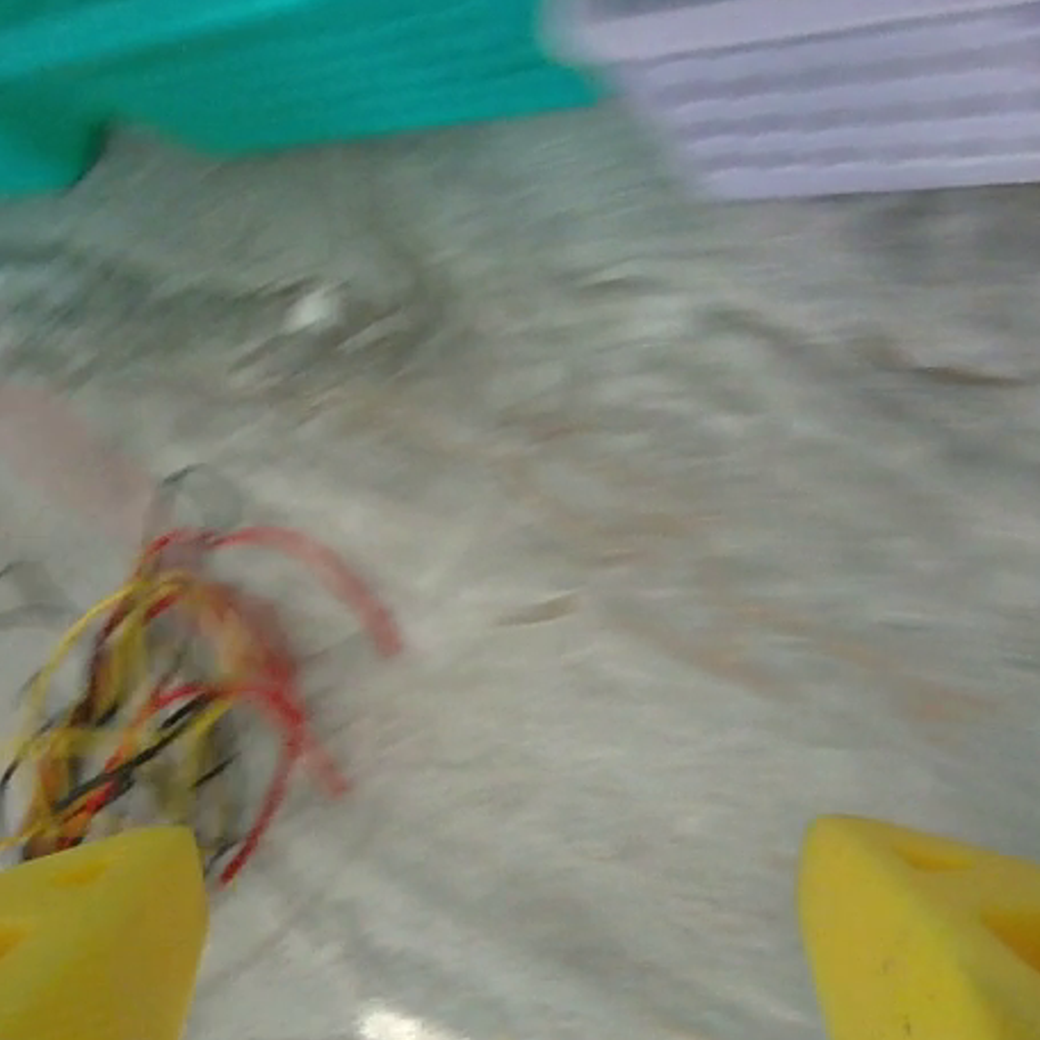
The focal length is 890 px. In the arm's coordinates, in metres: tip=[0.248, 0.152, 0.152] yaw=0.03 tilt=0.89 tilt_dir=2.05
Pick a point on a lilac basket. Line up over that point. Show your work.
Lilac basket: at (785, 87)
Spot straight below the gripper: (780, 844)
Gap right in the picture ≈ 0.033 m
Gap up in the picture ≈ 0.157 m
Picture right, in the arm's axes = (cos(yaw), sin(yaw)) = (cos(0.03), sin(0.03)) = (1.000, 0.030)
Picture up, in the arm's axes = (-sin(yaw), cos(yaw)) = (-0.030, 1.000)
Move = gap right × picture right + gap up × picture up = 0.033 × (1.000, 0.030) + 0.157 × (-0.030, 1.000) = (0.028, 0.158) m
Goal = tip + move = (0.248, 0.152) + (0.028, 0.158) = (0.276, 0.310) m
Distance to move = √(0.028² + 0.158²) = 0.160 m
Lined up to begin with (within 0.02 m)? 0.160 ≥ 0.02, so no
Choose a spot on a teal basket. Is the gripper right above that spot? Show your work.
Teal basket: at (226, 65)
Spot straight below the gripper: (780, 844)
Gap right in the picture ≈ -0.121 m
Gap up in the picture ≈ 0.226 m
Picture right, in the arm's axes = (cos(yaw), sin(yaw)) = (cos(0.03), sin(0.03)) = (1.000, 0.030)
Picture up, in the arm's axes = (-sin(yaw), cos(yaw)) = (-0.030, 1.000)
Move = gap right × picture right + gap up × picture up = -0.121 × (1.000, 0.030) + 0.226 × (-0.030, 1.000) = (-0.128, 0.222) m
Goal = tip + move = (0.248, 0.152) + (-0.128, 0.222) = (0.120, 0.374) m
Distance to move = √((-0.128)² + 0.222²) = 0.256 m
Lined up (within 0.02 m)? 0.256 ≥ 0.02, so no
